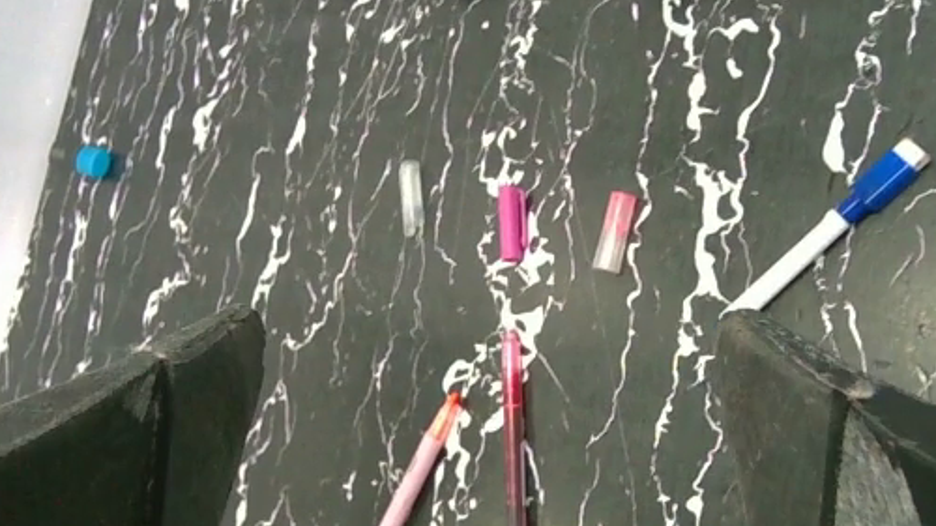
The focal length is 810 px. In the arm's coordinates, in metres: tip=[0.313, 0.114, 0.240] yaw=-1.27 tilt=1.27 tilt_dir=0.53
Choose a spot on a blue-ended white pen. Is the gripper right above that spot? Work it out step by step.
Blue-ended white pen: at (886, 178)
Where the gripper would land: (839, 413)
Error right in the picture ≈ 0.034 m
Error up in the picture ≈ 0.089 m
Picture right, in the arm's axes = (cos(yaw), sin(yaw)) = (cos(-1.27), sin(-1.27)) = (0.296, -0.955)
Picture up, in the arm's axes = (-sin(yaw), cos(yaw)) = (0.955, 0.296)
Move = error right * picture right + error up * picture up = 0.034 * (0.296, -0.955) + 0.089 * (0.955, 0.296) = (0.095, -0.006) m
Goal = tip + move = (0.313, 0.114) + (0.095, -0.006) = (0.408, 0.108) m
Length of the move = sqrt(0.095^2 + (-0.006)^2) = 0.095 m
Lined up (within 0.02 m)? 0.095 >= 0.02, so no
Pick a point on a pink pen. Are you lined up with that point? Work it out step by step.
Pink pen: at (429, 450)
Where the gripper would land: (839, 413)
Error right in the picture ≈ -0.212 m
Error up in the picture ≈ -0.005 m
Picture right, in the arm's axes = (cos(yaw), sin(yaw)) = (cos(-1.27), sin(-1.27)) = (0.296, -0.955)
Picture up, in the arm's axes = (-sin(yaw), cos(yaw)) = (0.955, 0.296)
Move = error right * picture right + error up * picture up = -0.212 * (0.296, -0.955) + (-0.005) * (0.955, 0.296) = (-0.068, 0.201) m
Goal = tip + move = (0.313, 0.114) + (-0.068, 0.201) = (0.245, 0.315) m
Length of the move = sqrt((-0.068)^2 + 0.201^2) = 0.212 m
Lined up (within 0.02 m)? 0.212 >= 0.02, so no
